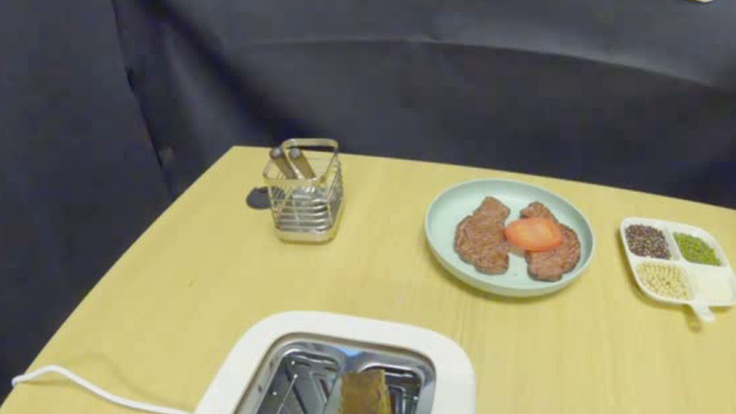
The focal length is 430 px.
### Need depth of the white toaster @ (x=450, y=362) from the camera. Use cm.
The white toaster @ (x=450, y=362) sits about 17.8 centimetres away.

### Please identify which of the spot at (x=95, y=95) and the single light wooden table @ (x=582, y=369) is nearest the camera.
It looks like the single light wooden table @ (x=582, y=369) is nearer.

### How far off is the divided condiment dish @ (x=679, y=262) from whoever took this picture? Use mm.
Approximately 422 millimetres.

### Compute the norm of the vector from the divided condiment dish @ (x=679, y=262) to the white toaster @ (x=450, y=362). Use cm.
Around 42.3 centimetres.

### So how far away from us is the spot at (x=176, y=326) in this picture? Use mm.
I'd say 395 millimetres.

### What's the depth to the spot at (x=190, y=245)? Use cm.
Estimated at 52.0 centimetres.

